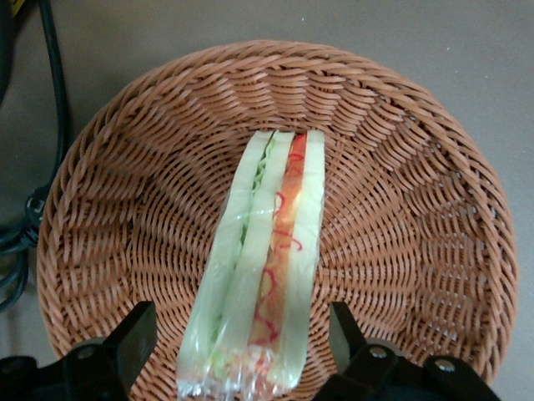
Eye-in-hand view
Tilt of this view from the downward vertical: 8 degrees
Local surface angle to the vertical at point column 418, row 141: 29 degrees
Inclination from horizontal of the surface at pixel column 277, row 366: 28 degrees
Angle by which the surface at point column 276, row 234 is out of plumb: 44 degrees
